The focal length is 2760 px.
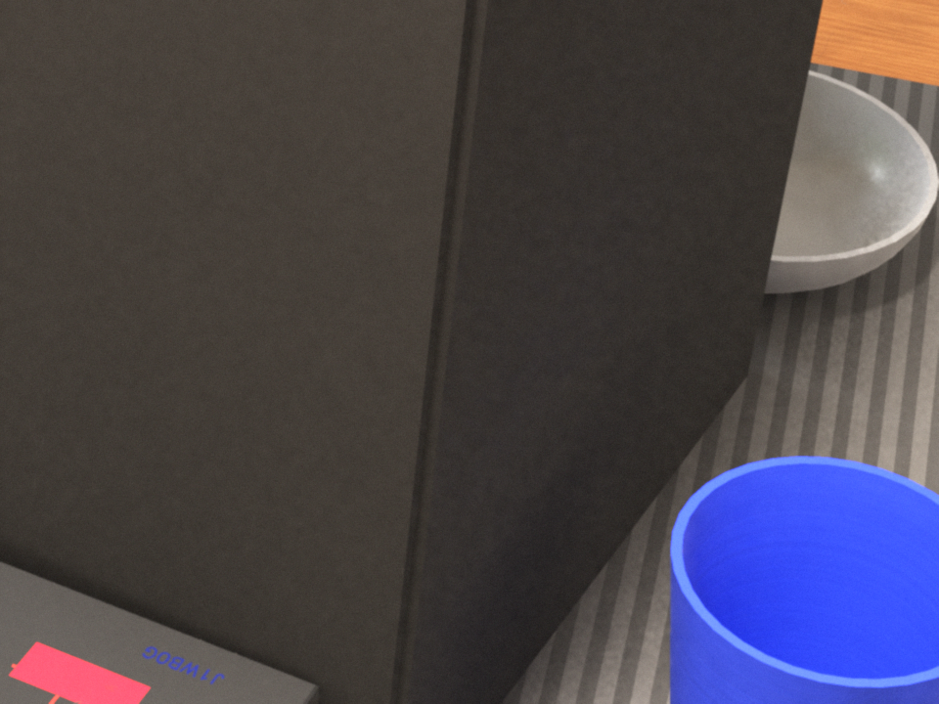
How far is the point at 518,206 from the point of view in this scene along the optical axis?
2.247ft

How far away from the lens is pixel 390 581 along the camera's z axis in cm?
72.3

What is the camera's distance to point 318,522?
0.725 metres

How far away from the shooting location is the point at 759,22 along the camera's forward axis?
823 millimetres

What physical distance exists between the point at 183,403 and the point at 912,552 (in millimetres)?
214

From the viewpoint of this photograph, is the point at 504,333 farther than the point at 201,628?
No

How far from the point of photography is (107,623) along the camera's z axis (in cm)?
76.7

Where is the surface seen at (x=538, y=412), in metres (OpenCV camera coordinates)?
(0.019, 0.017, 0.763)

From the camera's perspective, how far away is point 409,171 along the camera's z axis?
2.121ft

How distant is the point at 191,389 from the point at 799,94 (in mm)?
269

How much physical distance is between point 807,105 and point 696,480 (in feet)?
0.677

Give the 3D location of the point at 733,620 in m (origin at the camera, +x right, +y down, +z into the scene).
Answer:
(0.077, 0.078, 0.803)

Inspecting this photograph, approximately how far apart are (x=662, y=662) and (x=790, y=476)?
10.2 cm

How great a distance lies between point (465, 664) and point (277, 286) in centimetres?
15.3

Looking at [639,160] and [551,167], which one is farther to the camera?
[639,160]

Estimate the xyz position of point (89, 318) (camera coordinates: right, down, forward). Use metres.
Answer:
(-0.100, -0.009, 0.725)

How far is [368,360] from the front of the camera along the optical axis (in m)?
0.685

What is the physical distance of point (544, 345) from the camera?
2.447 ft

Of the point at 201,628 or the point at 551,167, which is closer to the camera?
the point at 551,167

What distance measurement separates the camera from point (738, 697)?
733 millimetres
